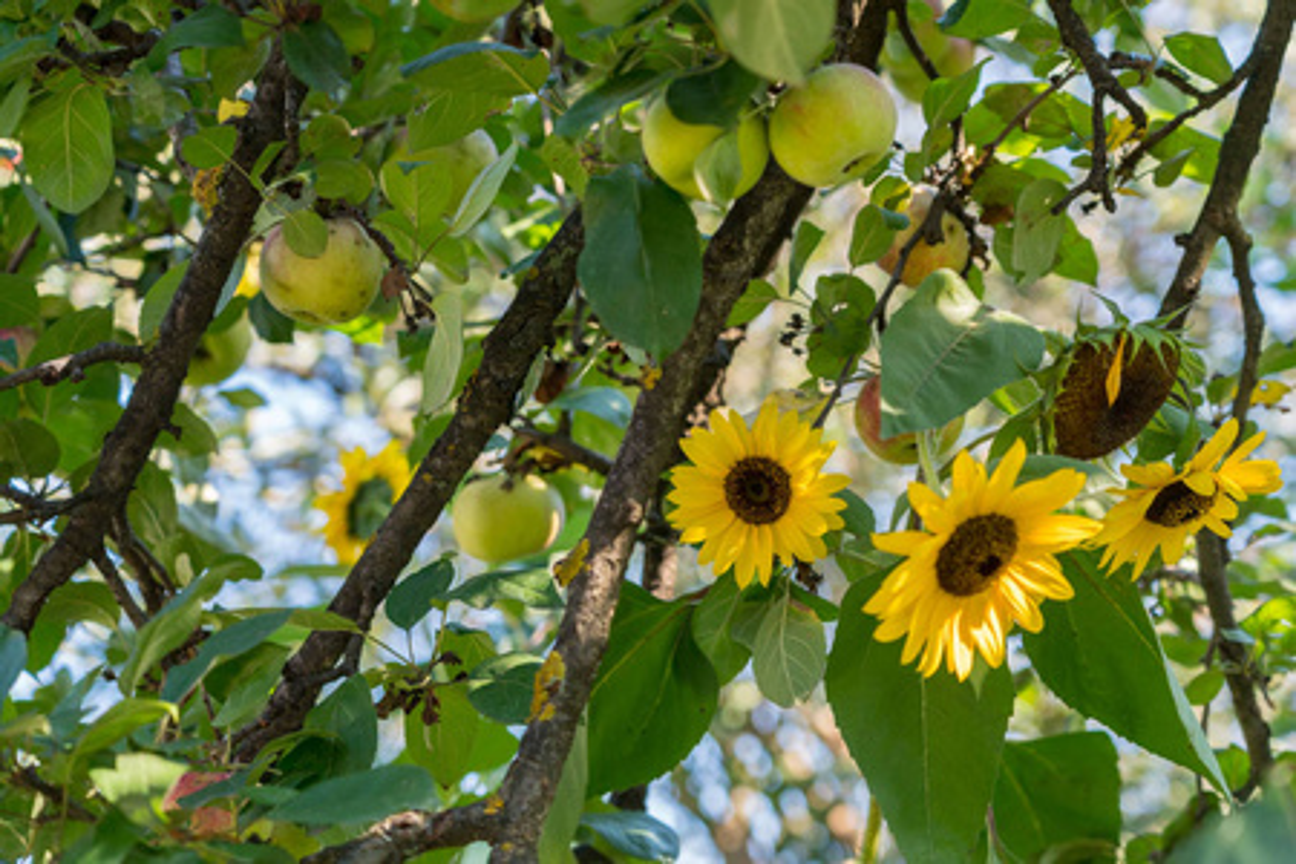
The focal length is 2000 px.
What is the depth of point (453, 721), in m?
1.118
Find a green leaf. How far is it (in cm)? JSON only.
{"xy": [1118, 666], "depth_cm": 102.3}
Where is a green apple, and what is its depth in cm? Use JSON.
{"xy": [695, 145], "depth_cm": 91.1}
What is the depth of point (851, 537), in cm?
105.9
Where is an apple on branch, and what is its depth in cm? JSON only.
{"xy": [833, 125], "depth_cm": 93.0}
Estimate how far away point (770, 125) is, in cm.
95.1
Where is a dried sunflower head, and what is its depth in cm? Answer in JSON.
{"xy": [1113, 387], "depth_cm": 99.5}
